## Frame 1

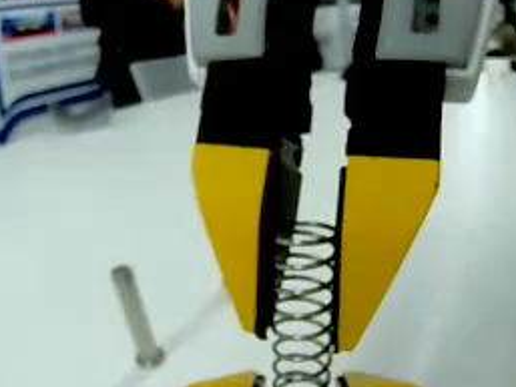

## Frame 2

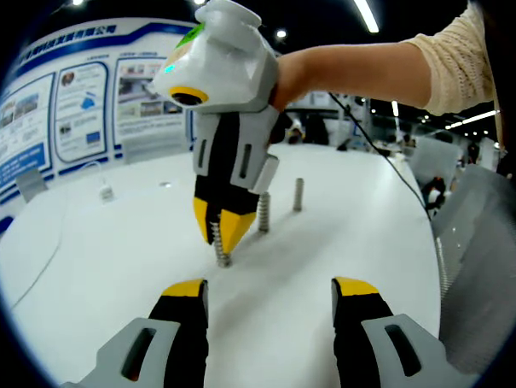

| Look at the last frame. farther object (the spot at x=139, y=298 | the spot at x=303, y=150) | spot at x=303, y=150 |
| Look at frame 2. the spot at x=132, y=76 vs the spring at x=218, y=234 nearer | spring at x=218, y=234 |
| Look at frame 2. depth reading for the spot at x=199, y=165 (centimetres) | 16 |
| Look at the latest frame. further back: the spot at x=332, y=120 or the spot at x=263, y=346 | spot at x=332, y=120 |
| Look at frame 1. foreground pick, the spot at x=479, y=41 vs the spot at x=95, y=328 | spot at x=479, y=41 |
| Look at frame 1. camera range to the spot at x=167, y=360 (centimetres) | 21 |
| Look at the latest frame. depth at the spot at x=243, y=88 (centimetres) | 9 |
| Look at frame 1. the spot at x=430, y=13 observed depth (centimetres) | 9 |
